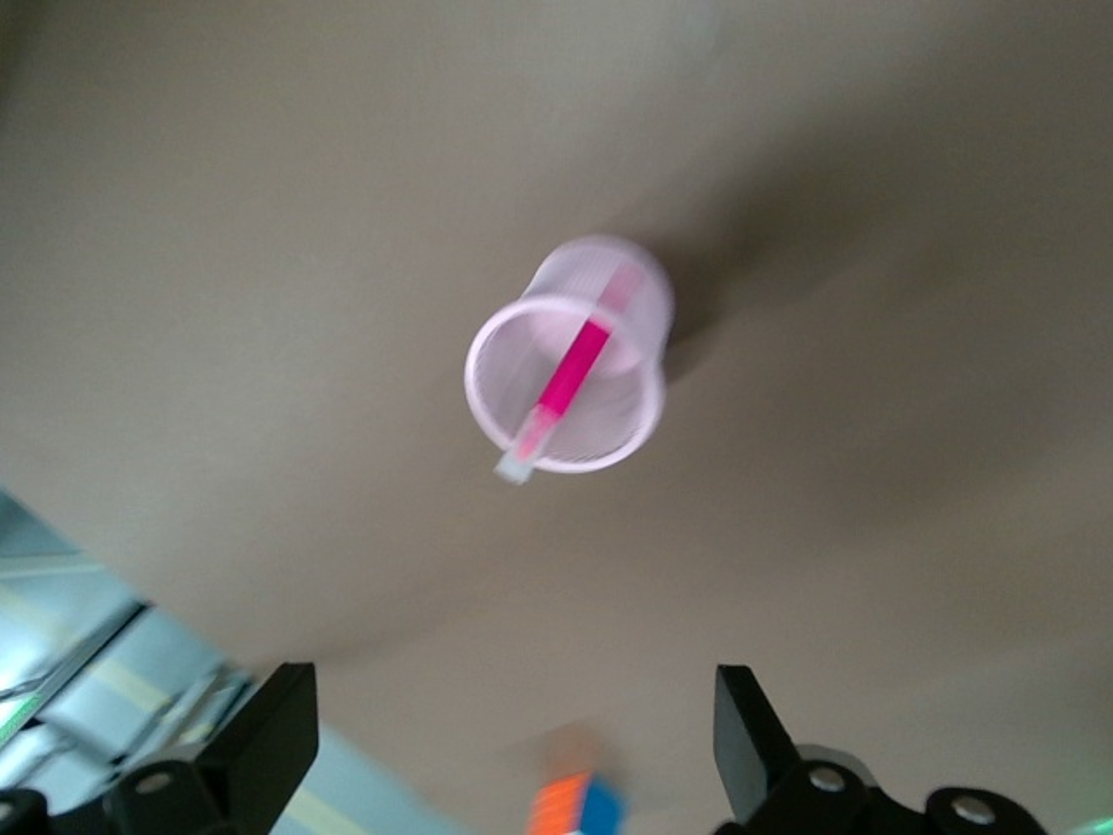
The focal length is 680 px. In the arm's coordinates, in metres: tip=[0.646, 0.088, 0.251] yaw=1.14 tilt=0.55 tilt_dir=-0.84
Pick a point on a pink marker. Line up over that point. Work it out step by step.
Pink marker: pixel (588, 343)
Where the gripper would land: (649, 286)
Gap right in the image ≈ -0.024 m
Gap up in the image ≈ -0.013 m
Image right, in the arm's axes = (cos(yaw), sin(yaw)) = (cos(1.14), sin(1.14)) = (0.418, 0.909)
Image up, in the arm's axes = (-sin(yaw), cos(yaw)) = (-0.909, 0.418)
Move = gap right × image right + gap up × image up = -0.024 × (0.418, 0.909) + (-0.013) × (-0.909, 0.418) = (0.002, -0.027) m
Goal = tip + move = (0.646, 0.088) + (0.002, -0.027) = (0.648, 0.061) m
Distance to move = √(0.002² + (-0.027)²) = 0.027 m
Lined up before the move (within 0.02 m)? 0.027 ≥ 0.02, so no
